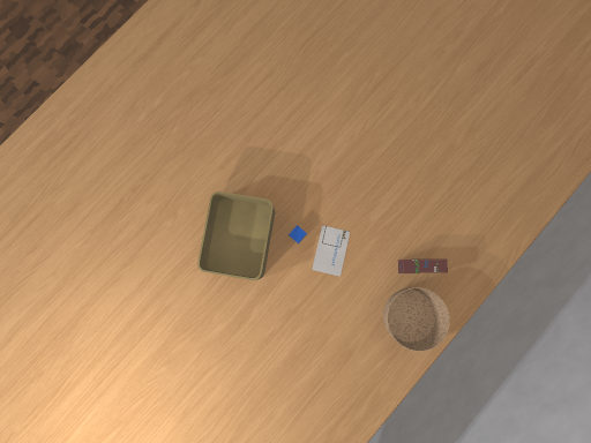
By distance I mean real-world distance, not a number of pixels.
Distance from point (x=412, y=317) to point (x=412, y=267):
0.10m
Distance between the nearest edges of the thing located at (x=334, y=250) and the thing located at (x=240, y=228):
0.09m
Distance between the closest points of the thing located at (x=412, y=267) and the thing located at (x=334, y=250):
0.10m
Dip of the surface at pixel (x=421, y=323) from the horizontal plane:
0 deg
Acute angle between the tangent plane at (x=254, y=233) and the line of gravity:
90 deg
